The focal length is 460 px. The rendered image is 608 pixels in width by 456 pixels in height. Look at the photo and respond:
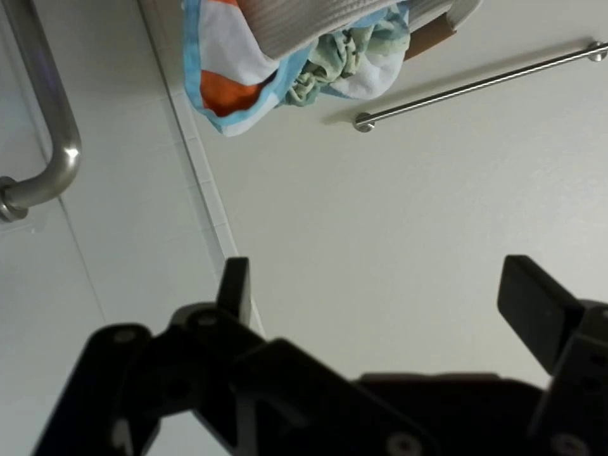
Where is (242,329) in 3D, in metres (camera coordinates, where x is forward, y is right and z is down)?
(0.110, -0.015, 0.024)

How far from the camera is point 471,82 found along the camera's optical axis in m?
1.142

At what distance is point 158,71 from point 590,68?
1051 mm

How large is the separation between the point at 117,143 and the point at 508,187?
970 millimetres

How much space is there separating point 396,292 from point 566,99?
63.9cm

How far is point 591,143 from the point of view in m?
1.190

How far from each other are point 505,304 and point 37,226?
1126 mm

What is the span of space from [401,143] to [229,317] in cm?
111.1

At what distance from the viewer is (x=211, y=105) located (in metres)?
0.647

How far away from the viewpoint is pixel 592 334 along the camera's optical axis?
4.43 inches

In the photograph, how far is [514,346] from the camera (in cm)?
126.7

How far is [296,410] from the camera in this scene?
8.1cm

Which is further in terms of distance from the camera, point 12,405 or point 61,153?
point 12,405

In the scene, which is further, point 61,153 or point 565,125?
point 565,125

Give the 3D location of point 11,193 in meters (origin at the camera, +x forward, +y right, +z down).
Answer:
(0.318, -0.204, -0.024)

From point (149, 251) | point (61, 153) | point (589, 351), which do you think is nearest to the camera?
point (589, 351)

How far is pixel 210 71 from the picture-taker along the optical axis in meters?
0.627

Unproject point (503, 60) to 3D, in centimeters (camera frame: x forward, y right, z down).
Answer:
(114.1, 48.3, -40.7)

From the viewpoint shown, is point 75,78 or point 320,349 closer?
point 75,78

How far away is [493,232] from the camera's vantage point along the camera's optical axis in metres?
1.216

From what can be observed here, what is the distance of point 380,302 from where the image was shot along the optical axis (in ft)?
4.027

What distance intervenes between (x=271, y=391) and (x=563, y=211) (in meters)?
1.317

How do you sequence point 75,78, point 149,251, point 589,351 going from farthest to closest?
point 149,251 → point 75,78 → point 589,351
